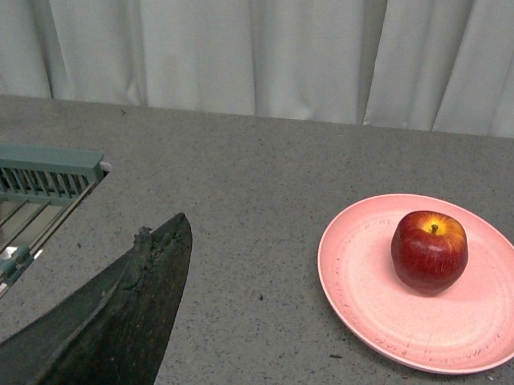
how far to the apple at (429, 247) from the fingertips
No need to be exact. Say it as you would aloud.
Answer:
Thirty centimetres
Given the gripper's current pointing direction, how far ahead of the fingertips is the plate at (467, 330)? No need to be exact. Say it as you would aloud.
Answer:
Seventeen centimetres
Left/right offset of the plate at (467, 330) with respect to the end effector? No need to be exact. Say it as you would aloud.
Answer:
Right by fourteen centimetres
in my own camera frame should I move up or down so I'm pointing straight at the plate at (467, 330)
Answer:
Down
